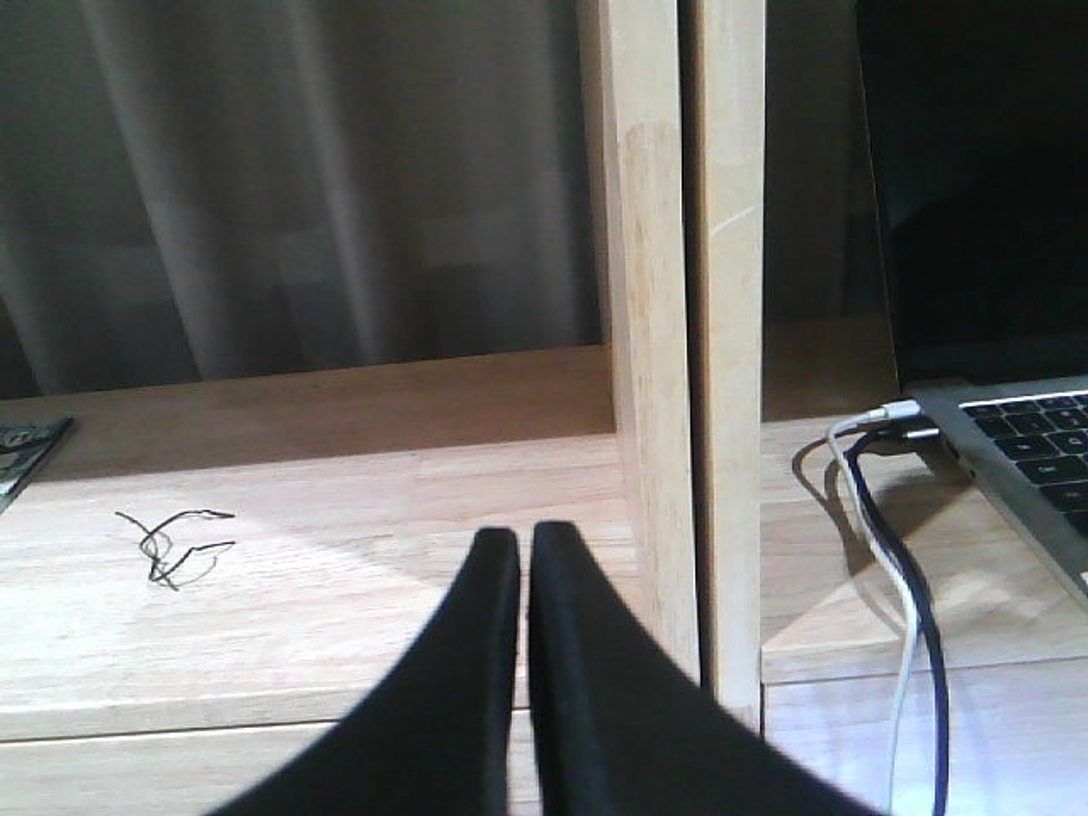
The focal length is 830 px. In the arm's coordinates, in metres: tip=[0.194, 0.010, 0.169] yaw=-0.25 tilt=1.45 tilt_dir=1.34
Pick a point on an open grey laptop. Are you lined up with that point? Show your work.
Open grey laptop: at (1029, 449)
Where the gripper would land if it went straight down: below the picture
Gap right in the picture ≈ 0.220 m
Gap up in the picture ≈ 0.241 m
Picture right, in the arm's axes = (cos(yaw), sin(yaw)) = (cos(-0.25), sin(-0.25)) = (0.969, -0.247)
Picture up, in the arm's axes = (-sin(yaw), cos(yaw)) = (0.247, 0.969)
Move = gap right · picture right + gap up · picture up = 0.220 · (0.969, -0.247) + 0.241 · (0.247, 0.969) = (0.273, 0.179) m
Target = tip + move = (0.194, 0.010) + (0.273, 0.179) = (0.467, 0.189) m
Length of the move = √(0.273² + 0.179²) = 0.326 m
Lined up (within 0.02 m)? 0.326 ≥ 0.02, so no
